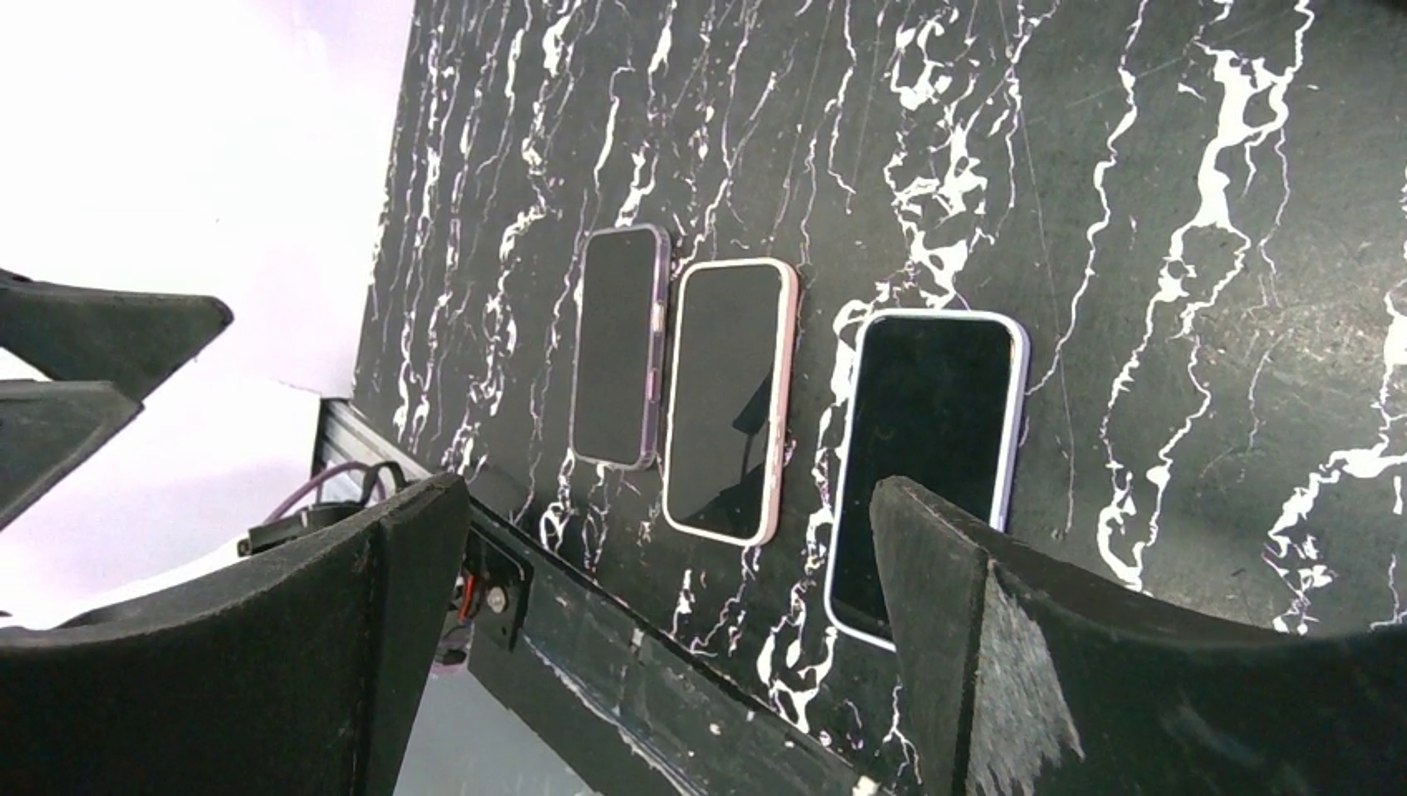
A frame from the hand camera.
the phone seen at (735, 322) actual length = 15 centimeters.
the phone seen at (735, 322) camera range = 39 centimeters.
